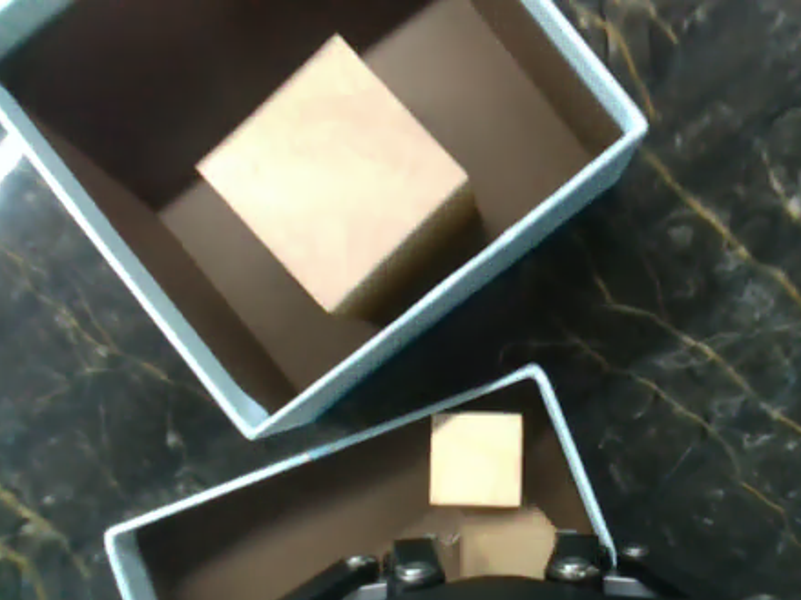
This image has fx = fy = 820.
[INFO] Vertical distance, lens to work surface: 308 millimeters
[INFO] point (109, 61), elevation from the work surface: 32 millimeters
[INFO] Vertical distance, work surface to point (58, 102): 40 millimeters
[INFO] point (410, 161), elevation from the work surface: 62 millimeters
